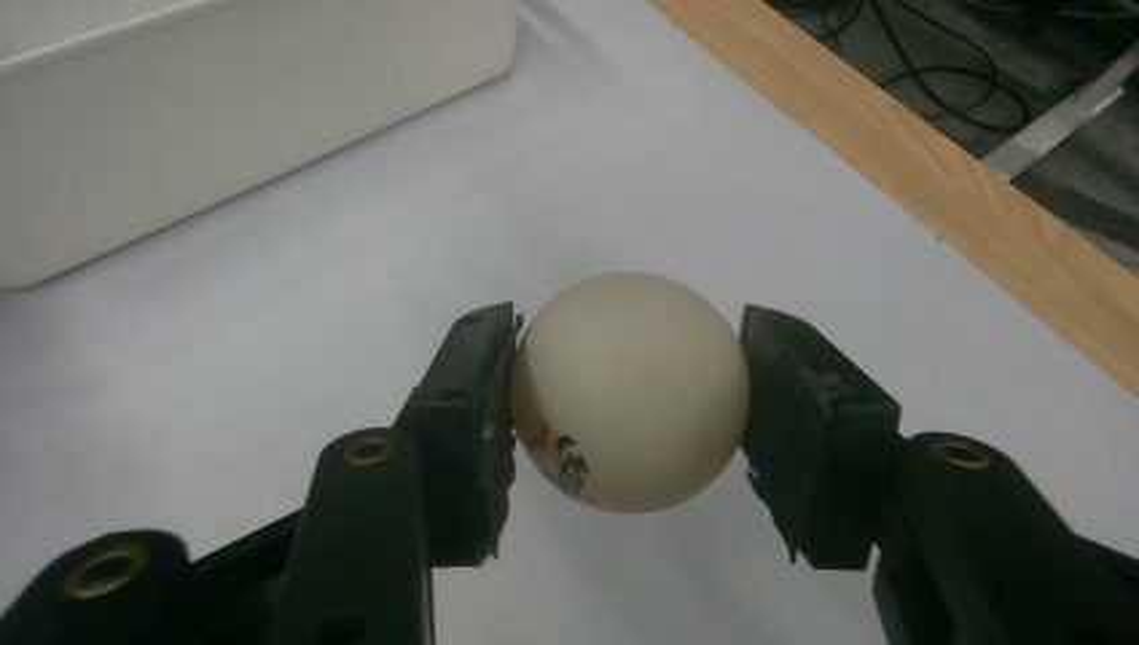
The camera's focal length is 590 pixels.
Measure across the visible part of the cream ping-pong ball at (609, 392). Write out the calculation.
Real size ≈ 3.7 cm
Edge pixels: (511, 392), (748, 392)
Apparent size = 748 - 511 = 237 px
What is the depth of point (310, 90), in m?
0.250
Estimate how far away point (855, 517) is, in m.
0.074
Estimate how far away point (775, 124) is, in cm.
33.1
